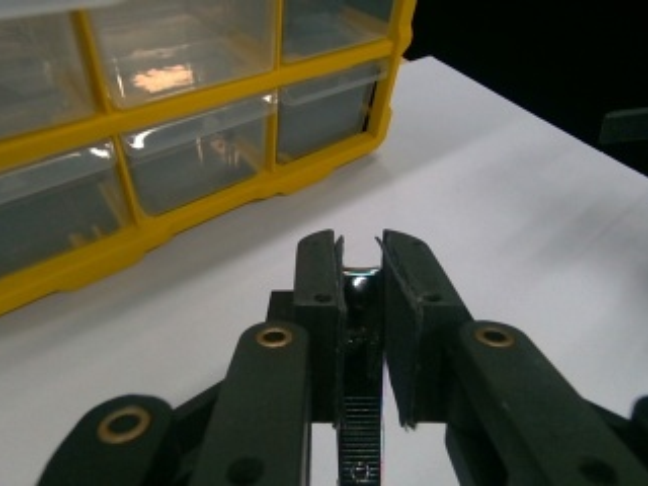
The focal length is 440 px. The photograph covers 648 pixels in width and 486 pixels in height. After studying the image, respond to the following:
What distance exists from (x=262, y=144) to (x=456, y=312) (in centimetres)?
32.1

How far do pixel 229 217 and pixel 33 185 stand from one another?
0.519 ft

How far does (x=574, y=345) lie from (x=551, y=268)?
7.6 cm

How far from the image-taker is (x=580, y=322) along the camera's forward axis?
349 mm

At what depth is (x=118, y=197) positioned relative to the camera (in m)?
0.302

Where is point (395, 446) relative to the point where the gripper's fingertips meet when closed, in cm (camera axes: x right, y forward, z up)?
(3.6, 15.2, -11.6)

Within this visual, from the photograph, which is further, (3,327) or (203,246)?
(203,246)

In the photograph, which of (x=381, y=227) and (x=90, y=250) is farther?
(x=381, y=227)

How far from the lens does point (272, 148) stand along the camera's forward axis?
368 millimetres

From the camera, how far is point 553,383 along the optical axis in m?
0.060

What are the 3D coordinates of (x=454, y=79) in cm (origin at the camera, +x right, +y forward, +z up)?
(17.9, 60.5, 22.4)

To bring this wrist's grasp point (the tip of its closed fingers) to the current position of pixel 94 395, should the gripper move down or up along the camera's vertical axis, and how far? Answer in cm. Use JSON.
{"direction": "down", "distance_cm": 8.6}

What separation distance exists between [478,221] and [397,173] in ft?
0.306

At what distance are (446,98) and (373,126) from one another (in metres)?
0.183

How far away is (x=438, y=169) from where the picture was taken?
46.3cm

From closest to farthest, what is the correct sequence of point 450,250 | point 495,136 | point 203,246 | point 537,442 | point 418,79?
1. point 537,442
2. point 203,246
3. point 450,250
4. point 495,136
5. point 418,79

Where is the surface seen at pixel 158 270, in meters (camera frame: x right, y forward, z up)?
(-0.126, 0.333, -0.021)

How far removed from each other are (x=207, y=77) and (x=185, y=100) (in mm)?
22

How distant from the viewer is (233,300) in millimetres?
323

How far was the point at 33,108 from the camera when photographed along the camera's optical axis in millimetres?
231

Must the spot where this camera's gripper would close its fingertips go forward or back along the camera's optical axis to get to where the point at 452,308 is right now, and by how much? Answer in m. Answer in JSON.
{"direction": "back", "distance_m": 0.048}

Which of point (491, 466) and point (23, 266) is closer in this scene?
point (491, 466)

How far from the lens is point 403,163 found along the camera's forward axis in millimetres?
463

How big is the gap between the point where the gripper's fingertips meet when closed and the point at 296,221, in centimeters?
27.5

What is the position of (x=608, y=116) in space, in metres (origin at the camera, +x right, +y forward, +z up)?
(0.226, 0.352, 0.101)

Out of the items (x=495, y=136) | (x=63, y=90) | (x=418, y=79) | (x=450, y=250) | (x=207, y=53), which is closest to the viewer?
(x=63, y=90)

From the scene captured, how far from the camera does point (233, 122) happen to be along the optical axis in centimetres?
31.2
